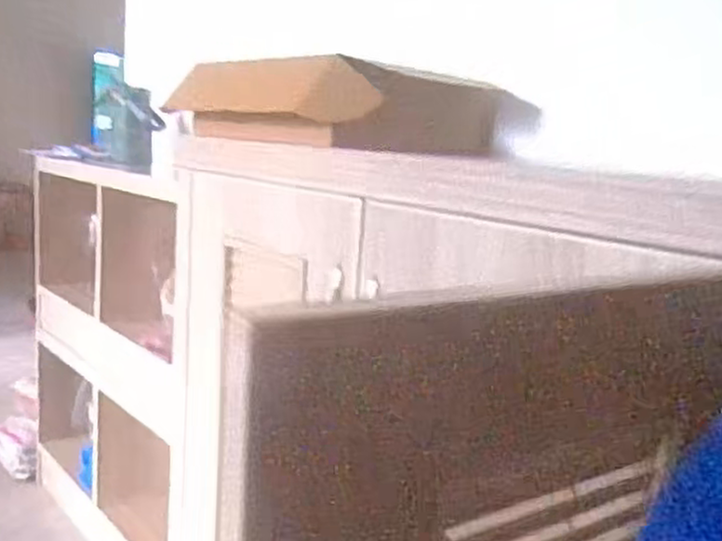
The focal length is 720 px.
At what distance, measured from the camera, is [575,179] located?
605 millimetres

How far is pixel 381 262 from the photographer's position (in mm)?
801

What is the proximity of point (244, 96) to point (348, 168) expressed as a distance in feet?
0.930

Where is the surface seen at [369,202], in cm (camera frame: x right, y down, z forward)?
(1.0, -7.7, 80.8)

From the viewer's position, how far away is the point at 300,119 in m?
0.934

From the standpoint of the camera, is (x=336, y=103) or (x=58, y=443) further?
(x=58, y=443)

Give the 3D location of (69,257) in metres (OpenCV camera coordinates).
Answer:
(-0.782, -0.036, 1.938)

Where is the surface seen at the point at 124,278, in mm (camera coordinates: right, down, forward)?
(-528, 18, 1612)

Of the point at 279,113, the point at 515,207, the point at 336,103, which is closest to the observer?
the point at 515,207

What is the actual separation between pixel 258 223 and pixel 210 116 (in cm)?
20.0

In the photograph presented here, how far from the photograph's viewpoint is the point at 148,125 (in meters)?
1.798

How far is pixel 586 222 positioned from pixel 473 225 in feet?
0.399

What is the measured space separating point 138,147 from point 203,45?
43.5 centimetres

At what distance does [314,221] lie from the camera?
93.0 cm

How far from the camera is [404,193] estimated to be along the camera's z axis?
764mm

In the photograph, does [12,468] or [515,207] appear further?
[12,468]

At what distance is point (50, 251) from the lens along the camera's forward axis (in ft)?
6.327

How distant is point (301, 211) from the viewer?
94.8 cm

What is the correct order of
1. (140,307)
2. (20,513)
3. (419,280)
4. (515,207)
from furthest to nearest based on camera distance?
(20,513) → (140,307) → (419,280) → (515,207)

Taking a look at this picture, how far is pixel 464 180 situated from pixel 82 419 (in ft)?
5.407

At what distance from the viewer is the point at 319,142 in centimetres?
90.8

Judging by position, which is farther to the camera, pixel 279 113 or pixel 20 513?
pixel 20 513

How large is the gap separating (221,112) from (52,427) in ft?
4.259
